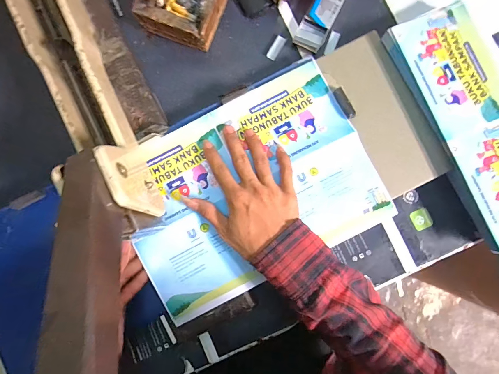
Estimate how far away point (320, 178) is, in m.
0.346
